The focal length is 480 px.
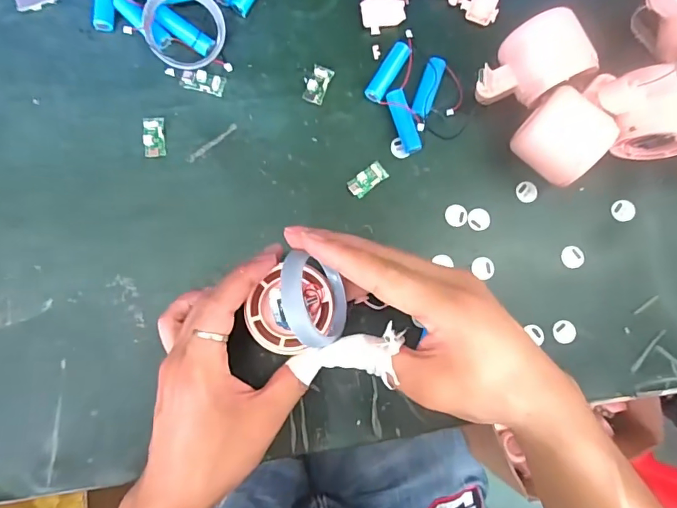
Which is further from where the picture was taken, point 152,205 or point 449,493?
point 449,493

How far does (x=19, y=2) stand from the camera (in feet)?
1.155

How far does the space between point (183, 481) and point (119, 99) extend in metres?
0.270

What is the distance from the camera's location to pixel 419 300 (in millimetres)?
244

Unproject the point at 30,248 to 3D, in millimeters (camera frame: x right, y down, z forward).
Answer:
(-220, -4, 341)

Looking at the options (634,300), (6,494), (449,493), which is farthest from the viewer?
(449,493)

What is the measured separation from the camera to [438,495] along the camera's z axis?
1.438ft

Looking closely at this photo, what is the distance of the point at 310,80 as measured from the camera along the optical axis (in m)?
0.368

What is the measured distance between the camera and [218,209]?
0.356m

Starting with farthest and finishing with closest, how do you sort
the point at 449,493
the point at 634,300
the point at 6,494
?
the point at 449,493 > the point at 634,300 > the point at 6,494

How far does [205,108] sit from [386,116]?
0.458 ft

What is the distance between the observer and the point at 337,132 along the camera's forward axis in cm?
36.7

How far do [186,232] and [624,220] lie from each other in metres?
0.331

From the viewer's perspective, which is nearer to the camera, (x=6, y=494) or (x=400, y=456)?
(x=6, y=494)

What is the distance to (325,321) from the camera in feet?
0.988

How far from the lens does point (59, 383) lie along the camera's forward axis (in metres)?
0.334

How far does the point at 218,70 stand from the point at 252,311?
0.626 ft

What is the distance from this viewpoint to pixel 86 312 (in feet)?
1.116

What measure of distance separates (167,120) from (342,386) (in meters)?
0.236

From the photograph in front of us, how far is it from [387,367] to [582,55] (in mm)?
256

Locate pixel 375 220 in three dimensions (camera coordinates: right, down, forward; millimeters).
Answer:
(28, -26, 361)

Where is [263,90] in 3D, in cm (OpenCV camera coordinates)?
(-5.7, -12.6, 36.6)

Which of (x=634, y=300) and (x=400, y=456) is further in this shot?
(x=400, y=456)
